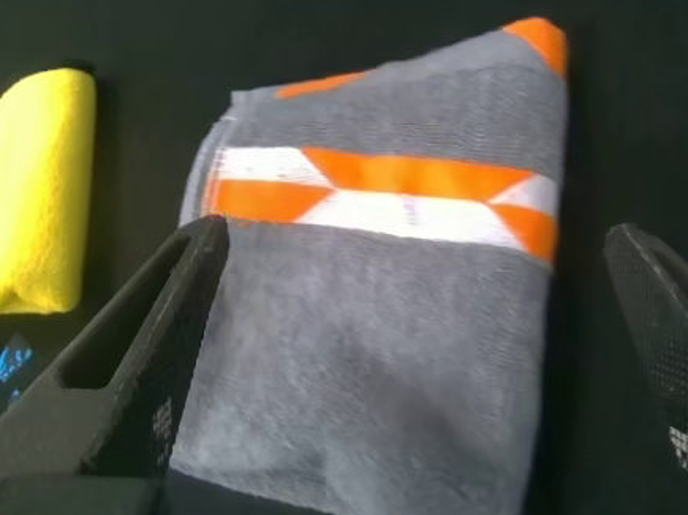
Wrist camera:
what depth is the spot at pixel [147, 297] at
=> 8.7 centimetres
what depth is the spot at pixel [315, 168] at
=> 20.9 centimetres
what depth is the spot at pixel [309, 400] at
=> 18.6 centimetres
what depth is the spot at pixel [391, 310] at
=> 18.8 centimetres
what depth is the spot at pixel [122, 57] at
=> 33.7 centimetres
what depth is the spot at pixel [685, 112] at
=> 19.9 centimetres
